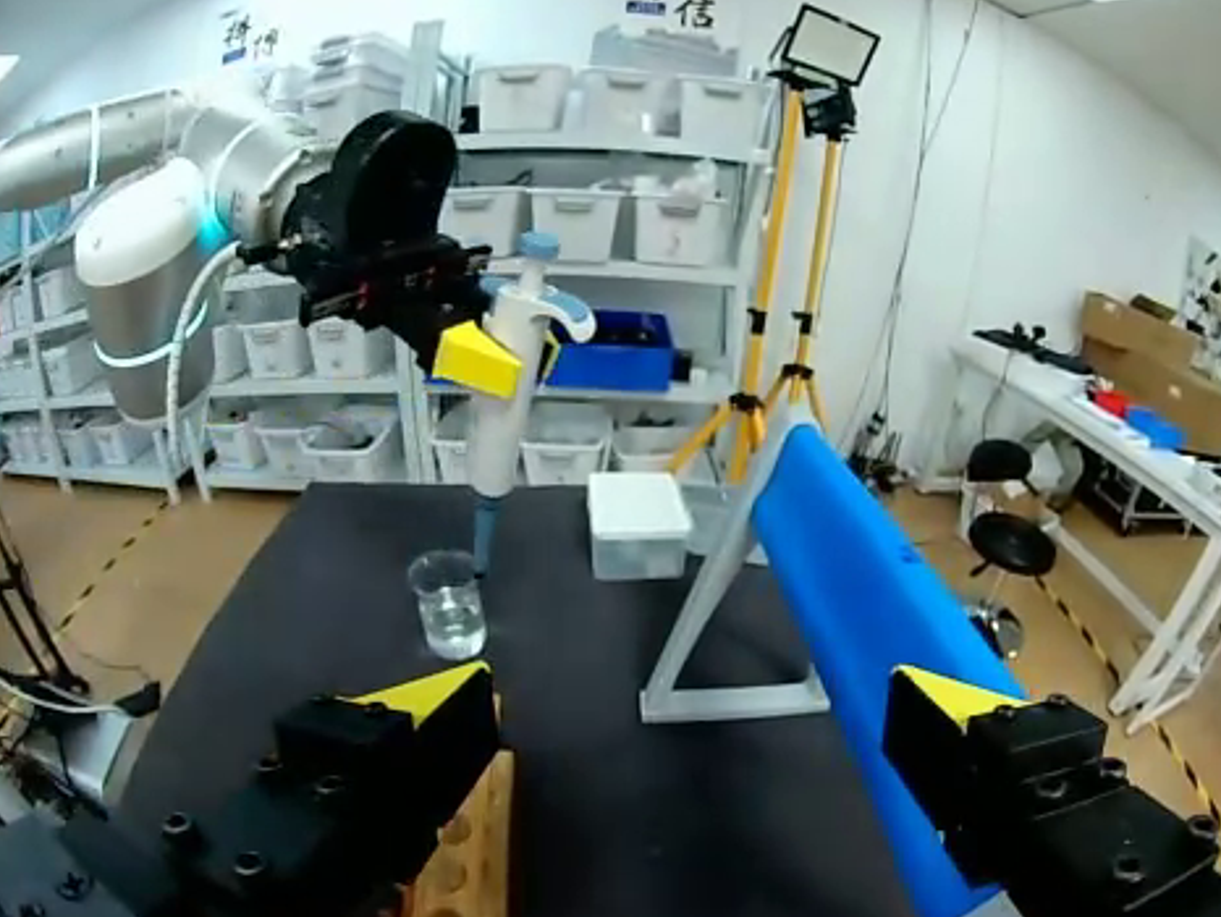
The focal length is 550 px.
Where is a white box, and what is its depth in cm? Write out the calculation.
Position in the image: (640, 520)
Edge pixels: (590, 527), (690, 527)
Apparent size = 690 - 590 = 100 px
Real size ≈ 10.5 cm
Distance = focal length × real size / apparent size = 550 × 10.5 / 100 = 57.8 cm
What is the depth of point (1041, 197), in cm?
223.1
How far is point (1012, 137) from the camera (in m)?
2.068
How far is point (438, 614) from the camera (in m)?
0.426
